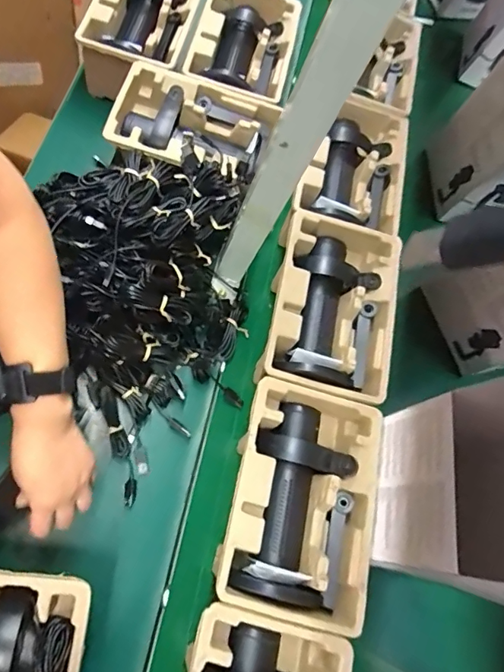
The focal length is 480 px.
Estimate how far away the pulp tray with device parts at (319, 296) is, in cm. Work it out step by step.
Edges: (351, 224), (320, 390)
Actual size: about 21.3 cm
Apparent size = sqrt((351 - 320)^2 + (390 - 224)^2) = 169 px
Distance from the camera = focal length * actual size / apparent size = 480 * 21.3 / 169 = 60.5 cm
